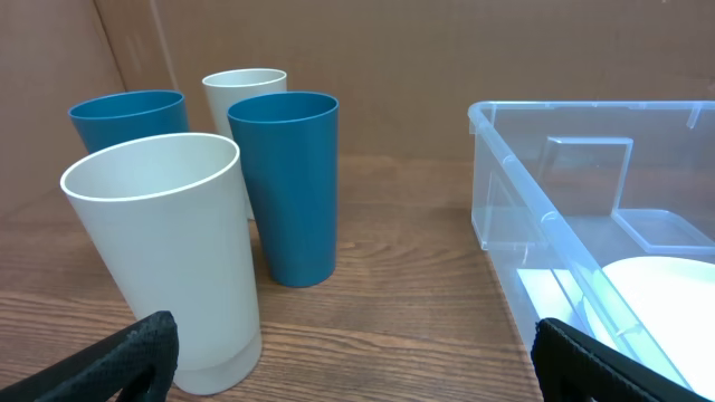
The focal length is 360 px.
Prompt: Is 'go right' good advice for getting the gripper to the blue cup at pixel (284, 122), judging by the camera view?
Response: No

Prompt: If you faced the camera, which of your ears, right or left, would be farther from the container at pixel (594, 194)?
Response: Right

Prompt: If the wrist camera were remounted upside down, on which side of the gripper would the white cup at pixel (182, 250) show up in its photos, right or left?
Response: Right

Prompt: If you stood beside the camera facing the same way as the lens, which side is the white cup at pixel (182, 250) on, right or left?
Response: Left

Prompt: Which of the white cup at pixel (182, 250) or the blue cup at pixel (284, 122) leaves more empty space between itself and the bottom of the image?
Response: The blue cup

